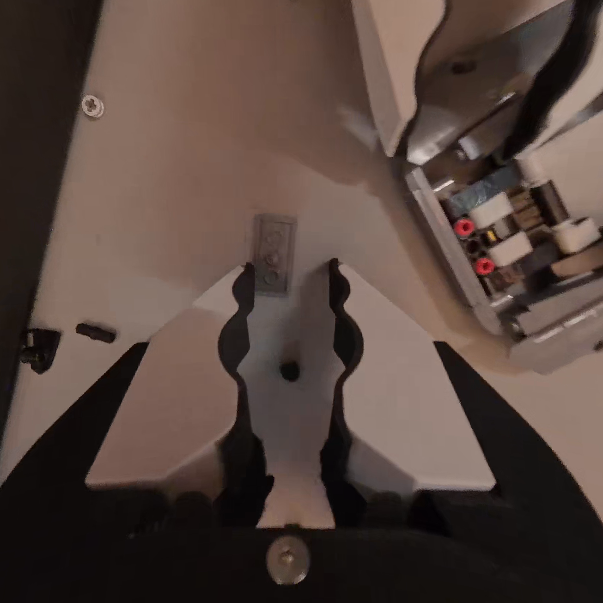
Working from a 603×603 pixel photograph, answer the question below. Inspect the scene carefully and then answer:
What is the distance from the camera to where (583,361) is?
0.158m

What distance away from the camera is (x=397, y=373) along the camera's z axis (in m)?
0.085

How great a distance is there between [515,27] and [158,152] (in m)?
0.136

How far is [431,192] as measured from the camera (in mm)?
133

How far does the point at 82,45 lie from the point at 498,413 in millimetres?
184

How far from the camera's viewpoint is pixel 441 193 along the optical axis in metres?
0.135

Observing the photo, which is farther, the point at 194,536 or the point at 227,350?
the point at 227,350

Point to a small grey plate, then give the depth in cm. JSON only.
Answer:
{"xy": [274, 254], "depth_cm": 15.7}

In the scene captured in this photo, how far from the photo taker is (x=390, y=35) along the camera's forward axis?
91 mm

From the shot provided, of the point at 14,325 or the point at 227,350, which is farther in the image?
the point at 14,325

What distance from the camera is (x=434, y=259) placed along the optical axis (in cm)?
15.4

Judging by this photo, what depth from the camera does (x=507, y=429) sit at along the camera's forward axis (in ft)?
0.240

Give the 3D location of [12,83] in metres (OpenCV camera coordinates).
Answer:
(-0.104, -0.078, 0.131)

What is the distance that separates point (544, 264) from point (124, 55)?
0.180 meters

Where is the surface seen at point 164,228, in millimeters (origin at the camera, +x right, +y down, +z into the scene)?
(-59, -31, 157)

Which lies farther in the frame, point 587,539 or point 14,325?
point 14,325

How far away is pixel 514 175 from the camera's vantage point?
0.134 meters

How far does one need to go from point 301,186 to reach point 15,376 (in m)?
0.159
